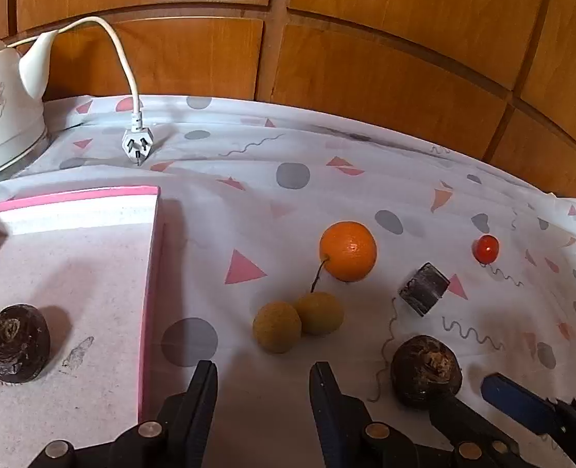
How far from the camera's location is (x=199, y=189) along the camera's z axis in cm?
24.1

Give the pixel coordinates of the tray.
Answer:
[144,286]

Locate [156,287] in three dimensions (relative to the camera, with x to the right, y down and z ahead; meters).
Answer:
(-0.079, 0.031, 0.177)

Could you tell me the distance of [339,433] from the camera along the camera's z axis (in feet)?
0.234

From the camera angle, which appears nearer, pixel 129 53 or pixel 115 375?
pixel 115 375

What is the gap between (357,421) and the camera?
7.7cm

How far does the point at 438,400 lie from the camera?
0.432ft

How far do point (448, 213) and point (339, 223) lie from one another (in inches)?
7.20

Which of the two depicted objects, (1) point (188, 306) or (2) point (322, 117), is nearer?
(1) point (188, 306)

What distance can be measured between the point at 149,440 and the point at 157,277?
131mm

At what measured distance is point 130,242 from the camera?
0.198 metres

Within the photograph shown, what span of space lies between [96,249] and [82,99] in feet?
0.957

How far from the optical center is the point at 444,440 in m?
0.138

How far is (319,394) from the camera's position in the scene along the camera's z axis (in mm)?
96

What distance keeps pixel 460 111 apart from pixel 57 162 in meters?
0.544

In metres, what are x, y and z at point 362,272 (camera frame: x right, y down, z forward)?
(0.051, 0.025, 0.212)

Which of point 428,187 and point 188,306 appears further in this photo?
point 428,187

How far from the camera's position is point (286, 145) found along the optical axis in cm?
35.4
